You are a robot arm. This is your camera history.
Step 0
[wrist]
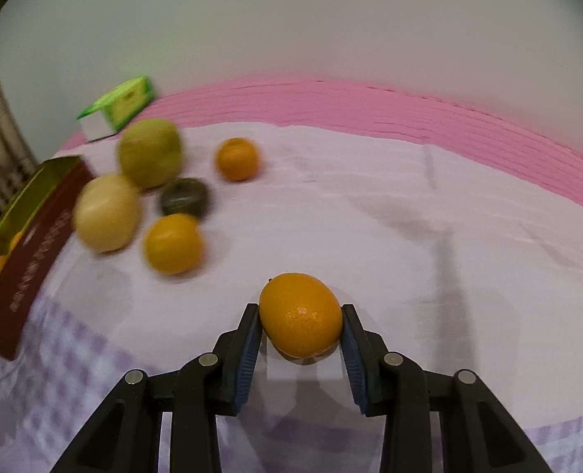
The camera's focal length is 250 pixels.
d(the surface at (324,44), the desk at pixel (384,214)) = 29cm.
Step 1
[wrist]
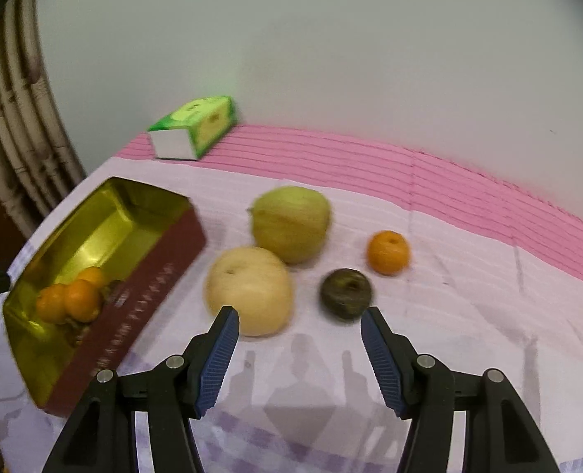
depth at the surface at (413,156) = 34cm.
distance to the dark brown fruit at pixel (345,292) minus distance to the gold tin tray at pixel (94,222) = -9cm.
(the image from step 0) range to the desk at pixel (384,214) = 17cm.
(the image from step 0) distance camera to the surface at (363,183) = 19cm.
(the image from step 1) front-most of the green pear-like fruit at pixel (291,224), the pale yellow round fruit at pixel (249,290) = The pale yellow round fruit.
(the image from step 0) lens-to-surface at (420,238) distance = 15cm.
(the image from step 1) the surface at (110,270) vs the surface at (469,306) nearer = The surface at (469,306).
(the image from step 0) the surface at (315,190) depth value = 19cm.
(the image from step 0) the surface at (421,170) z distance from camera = 20cm.
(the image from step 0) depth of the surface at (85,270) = 16cm.
